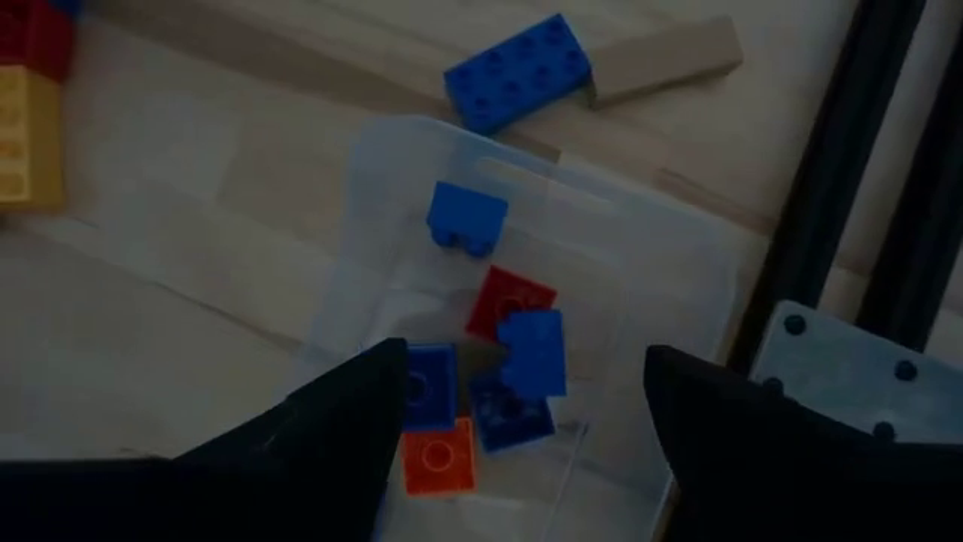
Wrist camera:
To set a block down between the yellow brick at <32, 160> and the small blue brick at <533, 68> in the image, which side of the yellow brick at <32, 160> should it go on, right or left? right
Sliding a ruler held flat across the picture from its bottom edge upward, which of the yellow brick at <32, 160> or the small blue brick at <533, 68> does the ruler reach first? the yellow brick
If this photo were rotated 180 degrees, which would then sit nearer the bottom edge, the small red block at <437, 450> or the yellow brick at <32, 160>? the yellow brick
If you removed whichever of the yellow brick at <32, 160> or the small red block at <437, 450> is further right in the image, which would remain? the yellow brick
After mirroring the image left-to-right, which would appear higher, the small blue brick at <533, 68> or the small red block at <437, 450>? the small blue brick
